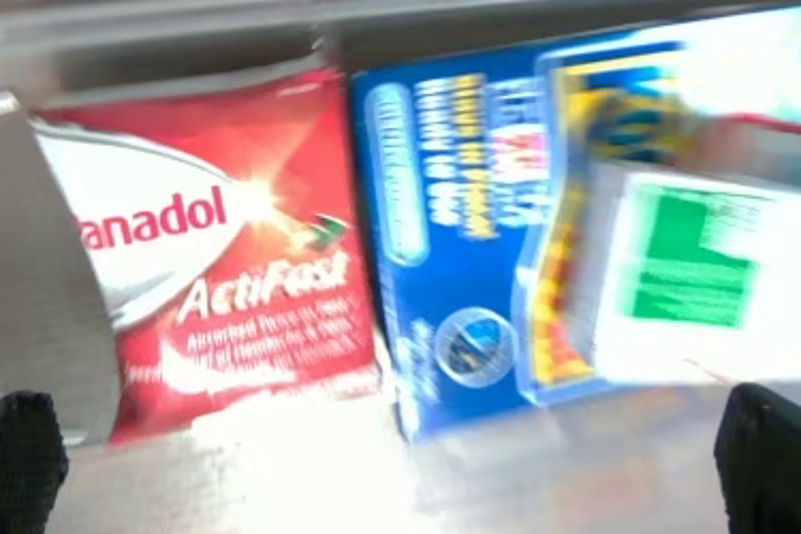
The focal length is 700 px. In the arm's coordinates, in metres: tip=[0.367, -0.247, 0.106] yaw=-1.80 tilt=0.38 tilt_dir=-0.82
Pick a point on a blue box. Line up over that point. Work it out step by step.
Blue box: pixel (483, 124)
Spot straight below the gripper: (306, 284)
Error right in the image ≈ 0.045 m
Error up in the image ≈ 0.036 m
Image right, in the arm's axes = (cos(yaw), sin(yaw)) = (cos(-1.80), sin(-1.80)) = (-0.227, -0.974)
Image up, in the arm's axes = (-sin(yaw), cos(yaw)) = (0.974, -0.227)
Move = error right · image right + error up · image up = 0.045 · (-0.227, -0.974) + 0.036 · (0.974, -0.227) = (0.025, -0.052) m
Target = tip + move = (0.367, -0.247) + (0.025, -0.052) = (0.392, -0.299) m
Distance to move = √(0.025² + (-0.052)²) = 0.058 m
Lined up before moving (within 0.02 m)? 0.058 ≥ 0.02, so no
